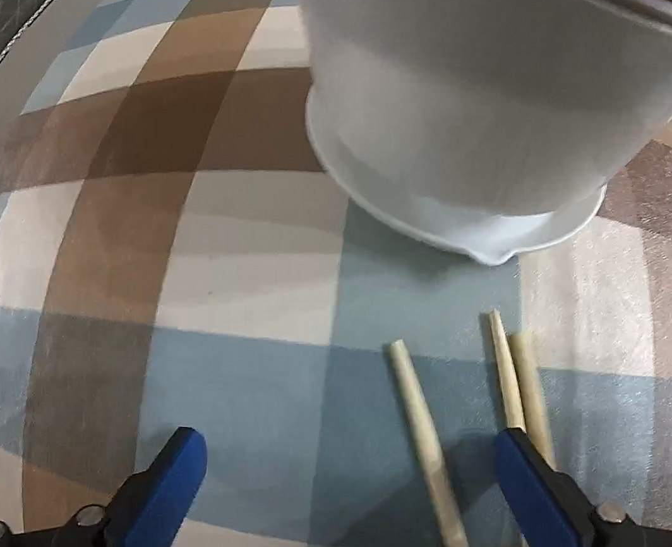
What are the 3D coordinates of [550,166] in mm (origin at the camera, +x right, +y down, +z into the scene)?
(46, -25, 75)

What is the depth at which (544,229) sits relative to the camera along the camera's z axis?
0.372 feet

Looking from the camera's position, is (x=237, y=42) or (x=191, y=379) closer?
(x=191, y=379)

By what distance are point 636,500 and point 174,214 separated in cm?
20.6

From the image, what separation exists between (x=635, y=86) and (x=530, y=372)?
0.300 feet

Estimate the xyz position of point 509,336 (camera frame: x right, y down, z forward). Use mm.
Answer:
(56, 19, 117)

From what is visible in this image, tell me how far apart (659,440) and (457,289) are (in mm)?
102

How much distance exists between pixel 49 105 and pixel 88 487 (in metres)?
0.220

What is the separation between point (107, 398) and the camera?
0.116 metres

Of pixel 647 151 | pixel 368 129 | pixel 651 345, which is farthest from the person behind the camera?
pixel 647 151

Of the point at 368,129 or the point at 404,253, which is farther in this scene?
the point at 404,253

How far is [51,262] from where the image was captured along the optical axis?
13.8 cm

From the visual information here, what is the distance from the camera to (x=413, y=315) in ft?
0.397

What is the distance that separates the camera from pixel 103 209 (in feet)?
0.473

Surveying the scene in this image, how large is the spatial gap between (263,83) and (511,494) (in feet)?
0.606

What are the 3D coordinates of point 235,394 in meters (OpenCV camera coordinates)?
(-0.032, 0.037, 0.115)

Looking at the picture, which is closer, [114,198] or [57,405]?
[57,405]

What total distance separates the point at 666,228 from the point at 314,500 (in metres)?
0.184

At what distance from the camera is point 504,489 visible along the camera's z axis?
0.091 meters

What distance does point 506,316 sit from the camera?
11.9 centimetres

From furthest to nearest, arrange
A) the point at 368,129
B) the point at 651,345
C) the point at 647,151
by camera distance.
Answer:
the point at 647,151, the point at 651,345, the point at 368,129

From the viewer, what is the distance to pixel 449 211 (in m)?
0.105

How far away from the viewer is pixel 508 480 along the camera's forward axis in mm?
90
